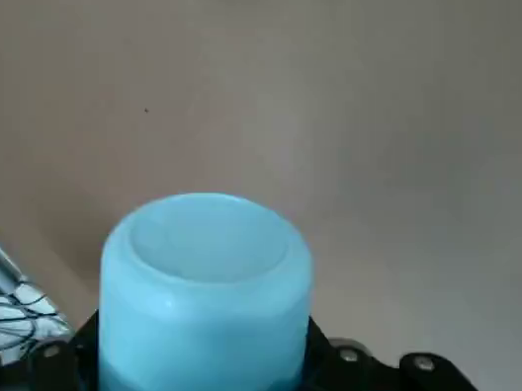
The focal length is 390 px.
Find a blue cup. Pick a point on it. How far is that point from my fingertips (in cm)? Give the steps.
Where the fingertips would meet: at (206, 308), depth ≈ 15.6 cm
Blue cup: at (207, 276), depth ≈ 9.3 cm
Ahead = object depth - fingertip depth = 9.3 - 15.6 = -6.3 cm
Right of the fingertips ≈ 0.3 cm
Down from the fingertips ≈ -2.8 cm
Total distance = sqrt(ahead^2 + right^2 + down^2) = sqrt((-6.3)^2 + 0.3^2 + (-2.8)^2) = 6.9 cm
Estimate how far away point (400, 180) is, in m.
0.438
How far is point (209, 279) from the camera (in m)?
0.092
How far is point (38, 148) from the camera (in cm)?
44.7
